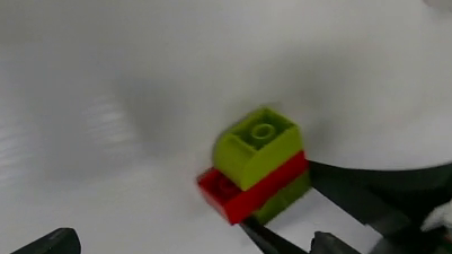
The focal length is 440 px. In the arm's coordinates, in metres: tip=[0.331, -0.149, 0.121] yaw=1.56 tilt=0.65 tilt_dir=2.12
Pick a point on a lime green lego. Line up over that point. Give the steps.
Lime green lego: at (266, 139)
Where the gripper would land: (79, 128)
Gap right in the image ≈ 0.101 m
Gap up in the image ≈ -0.019 m
Image right, in the arm's axes = (cos(yaw), sin(yaw)) = (cos(1.56), sin(1.56)) = (0.011, 1.000)
Image up, in the arm's axes = (-sin(yaw), cos(yaw)) = (-1.000, 0.011)
Move = gap right · image right + gap up · image up = 0.101 · (0.011, 1.000) + (-0.019) · (-1.000, 0.011) = (0.020, 0.101) m
Goal = tip + move = (0.331, -0.149) + (0.020, 0.101) = (0.351, -0.048) m
Length of the move = √(0.020² + 0.101²) = 0.103 m
Already lined up (within 0.02 m)? 0.103 ≥ 0.02, so no
